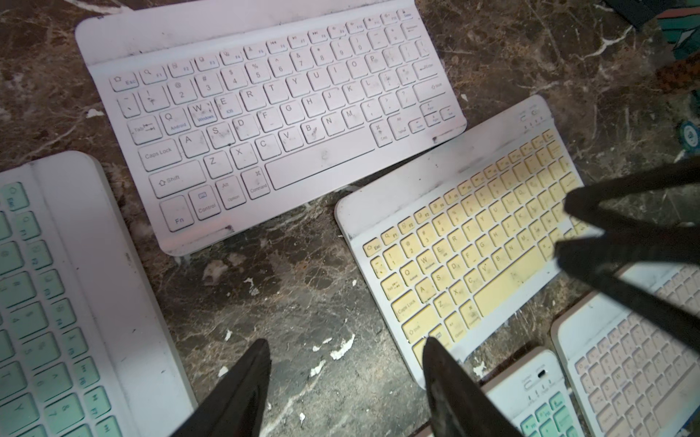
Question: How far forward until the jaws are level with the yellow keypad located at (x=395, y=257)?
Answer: 9.5cm

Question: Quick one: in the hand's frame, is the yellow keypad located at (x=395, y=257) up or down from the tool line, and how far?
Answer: Down: 2.9cm

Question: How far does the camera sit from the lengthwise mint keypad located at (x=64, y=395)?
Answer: 13.2cm

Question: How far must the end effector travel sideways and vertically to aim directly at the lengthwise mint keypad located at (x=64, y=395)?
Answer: Left: 15.1cm, down: 5.4cm

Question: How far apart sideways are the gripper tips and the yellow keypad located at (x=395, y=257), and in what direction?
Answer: Right: 4.0cm

